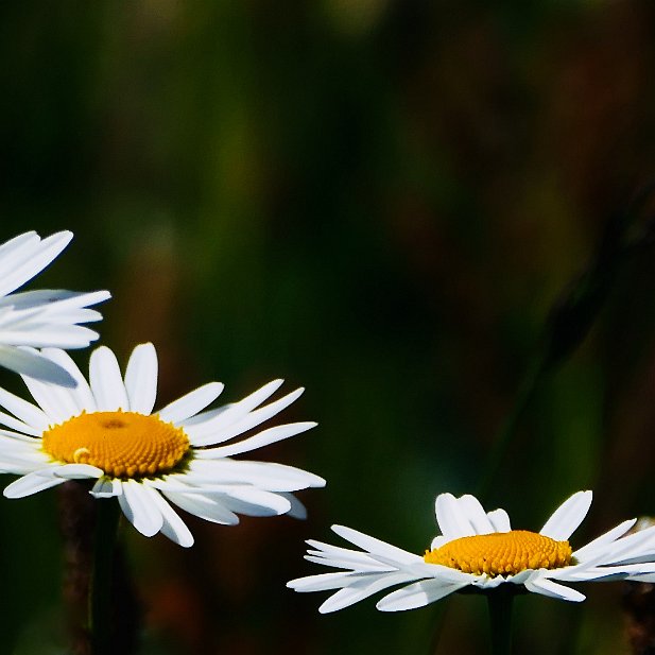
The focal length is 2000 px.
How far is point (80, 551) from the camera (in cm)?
25.6
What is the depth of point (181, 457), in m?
0.231
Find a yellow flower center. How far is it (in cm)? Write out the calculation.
Pixel: (502, 553)
Endpoints: (425, 555), (571, 551)
Span in the image = √((571 - 425)² + (555 - 551)²) = 146 px
Actual span ≈ 1.5 cm
Depth = focal length × actual span / span in the image = 2000 × 1.5 / 146 = 20.5 cm
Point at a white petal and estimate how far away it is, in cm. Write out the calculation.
Pixel: (252, 473)
Endpoints: (189, 467), (324, 482)
Span in the image = √((324 - 189)² + (482 - 467)²) = 136 px
Actual span ≈ 1.5 cm
Depth = focal length × actual span / span in the image = 2000 × 1.5 / 136 = 22.1 cm
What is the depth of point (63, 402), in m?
0.246
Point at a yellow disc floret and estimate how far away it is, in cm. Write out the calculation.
Pixel: (118, 443)
Endpoints: (42, 438), (189, 447)
Span in the image = √((189 - 42)² + (447 - 438)²) = 147 px
Actual span ≈ 1.7 cm
Depth = focal length × actual span / span in the image = 2000 × 1.7 / 147 = 23.1 cm
